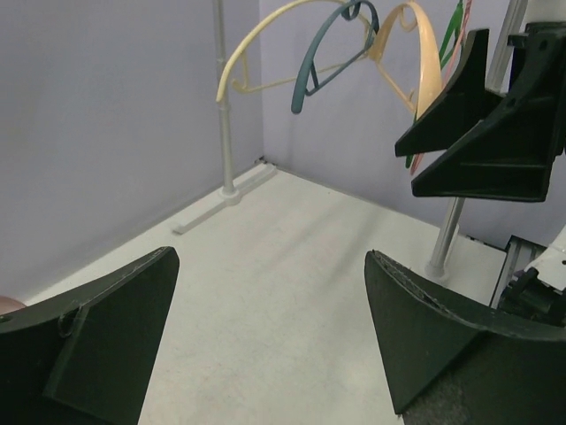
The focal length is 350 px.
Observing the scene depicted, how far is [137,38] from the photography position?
0.672 meters

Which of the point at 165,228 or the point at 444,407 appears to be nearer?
the point at 444,407

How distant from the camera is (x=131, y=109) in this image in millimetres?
719

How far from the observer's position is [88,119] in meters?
0.656

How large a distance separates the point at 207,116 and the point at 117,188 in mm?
292

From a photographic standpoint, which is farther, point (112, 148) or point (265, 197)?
point (265, 197)

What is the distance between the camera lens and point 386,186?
0.930 meters

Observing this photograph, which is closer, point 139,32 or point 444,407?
point 444,407

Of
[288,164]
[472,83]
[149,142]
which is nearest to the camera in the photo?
[472,83]

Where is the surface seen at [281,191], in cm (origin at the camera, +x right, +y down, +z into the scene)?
(0.1, -6.9, 96.6)

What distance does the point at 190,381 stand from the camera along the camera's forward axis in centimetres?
53.0

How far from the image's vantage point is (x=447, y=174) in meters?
0.241

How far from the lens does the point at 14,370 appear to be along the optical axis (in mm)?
61

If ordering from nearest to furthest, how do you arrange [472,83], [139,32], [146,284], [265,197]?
[146,284], [472,83], [139,32], [265,197]

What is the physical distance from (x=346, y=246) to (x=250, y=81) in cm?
54.5

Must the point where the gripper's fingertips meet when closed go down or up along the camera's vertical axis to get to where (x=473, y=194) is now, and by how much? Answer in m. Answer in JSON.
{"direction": "up", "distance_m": 0.033}

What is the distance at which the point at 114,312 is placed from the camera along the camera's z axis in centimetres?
9.6

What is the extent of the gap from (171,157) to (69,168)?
0.785 ft

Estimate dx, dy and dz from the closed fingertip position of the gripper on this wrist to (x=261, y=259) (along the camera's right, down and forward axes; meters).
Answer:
(-0.037, 0.075, 0.597)

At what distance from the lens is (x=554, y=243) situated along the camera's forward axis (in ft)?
1.586

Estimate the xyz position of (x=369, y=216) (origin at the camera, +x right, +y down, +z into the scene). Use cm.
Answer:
(22.0, 0.0, 87.2)

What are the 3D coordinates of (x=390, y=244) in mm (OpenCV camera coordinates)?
(246, 64, 783)

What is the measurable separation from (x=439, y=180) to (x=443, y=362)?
19.3 centimetres

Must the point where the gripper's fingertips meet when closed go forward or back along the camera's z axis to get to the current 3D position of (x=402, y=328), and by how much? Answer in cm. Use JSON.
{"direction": "back", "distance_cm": 4.7}

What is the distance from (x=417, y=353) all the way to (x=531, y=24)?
269 mm

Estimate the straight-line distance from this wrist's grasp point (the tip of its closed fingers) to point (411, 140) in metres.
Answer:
0.238

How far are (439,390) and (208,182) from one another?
95.8 centimetres
